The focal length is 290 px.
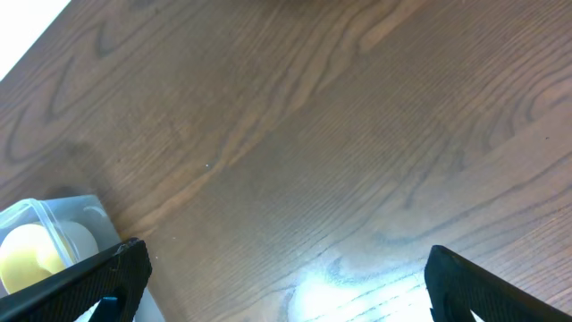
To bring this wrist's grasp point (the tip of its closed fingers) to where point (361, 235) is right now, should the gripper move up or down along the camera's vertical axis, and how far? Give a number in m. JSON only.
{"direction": "down", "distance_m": 0.059}

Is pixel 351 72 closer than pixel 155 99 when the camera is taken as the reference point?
Yes

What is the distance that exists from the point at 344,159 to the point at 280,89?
0.120m

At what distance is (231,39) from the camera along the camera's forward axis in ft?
1.245

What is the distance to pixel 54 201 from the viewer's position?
0.374 m

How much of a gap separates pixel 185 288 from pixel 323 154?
27.5 cm

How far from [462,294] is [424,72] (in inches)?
12.40

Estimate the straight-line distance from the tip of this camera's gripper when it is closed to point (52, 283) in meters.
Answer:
0.061

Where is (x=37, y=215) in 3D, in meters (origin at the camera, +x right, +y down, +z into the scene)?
(-0.313, 0.071, 0.366)

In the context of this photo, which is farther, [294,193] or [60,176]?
[60,176]

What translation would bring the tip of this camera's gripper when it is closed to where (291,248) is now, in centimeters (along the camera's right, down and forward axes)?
(1.1, 8.0, 28.4)

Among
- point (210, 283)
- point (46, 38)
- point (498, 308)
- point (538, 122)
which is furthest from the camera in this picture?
point (46, 38)

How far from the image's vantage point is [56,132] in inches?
17.47

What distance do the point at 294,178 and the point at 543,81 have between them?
0.969 feet

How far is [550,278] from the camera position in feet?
1.048

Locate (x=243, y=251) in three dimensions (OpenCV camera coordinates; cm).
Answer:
(-5.4, 12.5, 39.3)

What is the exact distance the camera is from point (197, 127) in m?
0.396

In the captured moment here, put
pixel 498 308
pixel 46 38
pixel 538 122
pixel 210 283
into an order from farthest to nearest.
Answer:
pixel 46 38 → pixel 210 283 → pixel 538 122 → pixel 498 308

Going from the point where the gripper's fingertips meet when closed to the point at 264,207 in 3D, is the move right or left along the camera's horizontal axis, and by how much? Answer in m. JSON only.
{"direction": "left", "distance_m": 0.025}

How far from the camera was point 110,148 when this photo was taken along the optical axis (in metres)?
0.426

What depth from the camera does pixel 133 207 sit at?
0.424m

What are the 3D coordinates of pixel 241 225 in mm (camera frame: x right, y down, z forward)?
(-56, 89, 391)

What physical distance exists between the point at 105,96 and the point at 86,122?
0.170 ft

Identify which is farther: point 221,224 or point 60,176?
point 60,176

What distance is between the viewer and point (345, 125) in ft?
1.170

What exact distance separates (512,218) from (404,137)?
0.490ft

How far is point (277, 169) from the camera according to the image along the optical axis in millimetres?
377
